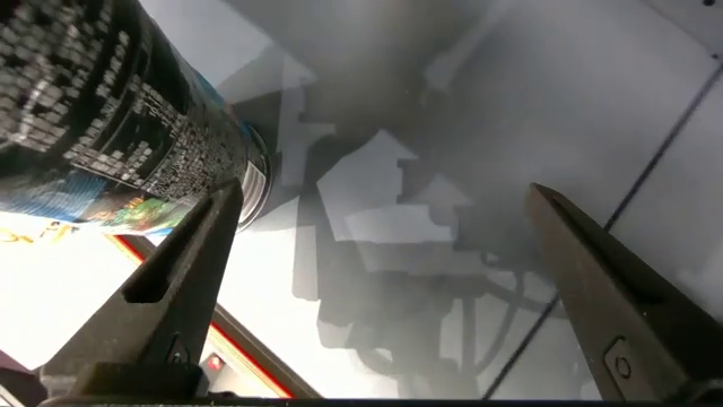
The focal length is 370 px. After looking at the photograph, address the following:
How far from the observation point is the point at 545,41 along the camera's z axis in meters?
0.223

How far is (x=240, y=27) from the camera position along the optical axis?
0.704ft

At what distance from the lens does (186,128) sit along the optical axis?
10.6 cm

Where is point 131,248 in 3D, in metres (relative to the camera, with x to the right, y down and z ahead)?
(-0.120, 0.025, 0.193)

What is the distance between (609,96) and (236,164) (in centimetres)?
21.3

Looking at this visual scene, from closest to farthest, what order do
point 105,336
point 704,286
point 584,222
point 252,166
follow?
point 105,336
point 584,222
point 252,166
point 704,286

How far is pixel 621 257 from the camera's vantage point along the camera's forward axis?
0.086m

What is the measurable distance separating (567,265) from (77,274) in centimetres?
22.4

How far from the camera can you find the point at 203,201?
0.108 m

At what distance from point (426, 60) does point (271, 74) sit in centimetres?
8.9

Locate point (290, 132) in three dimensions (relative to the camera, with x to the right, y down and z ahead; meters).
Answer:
(-0.038, -0.037, 0.204)

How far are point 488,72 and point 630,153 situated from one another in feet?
0.305

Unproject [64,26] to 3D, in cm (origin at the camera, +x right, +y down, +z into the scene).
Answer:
(-5.1, -3.0, 6.4)

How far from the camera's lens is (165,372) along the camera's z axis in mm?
63

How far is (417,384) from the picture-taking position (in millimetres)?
181

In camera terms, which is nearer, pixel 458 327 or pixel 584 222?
pixel 584 222

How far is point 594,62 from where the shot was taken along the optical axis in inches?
8.72

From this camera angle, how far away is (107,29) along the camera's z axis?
0.237 feet

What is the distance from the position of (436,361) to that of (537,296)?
62 millimetres

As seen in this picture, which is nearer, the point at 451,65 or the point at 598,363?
the point at 598,363

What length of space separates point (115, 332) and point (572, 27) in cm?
26.7

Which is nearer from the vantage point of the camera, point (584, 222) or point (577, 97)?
point (584, 222)

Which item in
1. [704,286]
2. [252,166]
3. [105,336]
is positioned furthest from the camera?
[704,286]
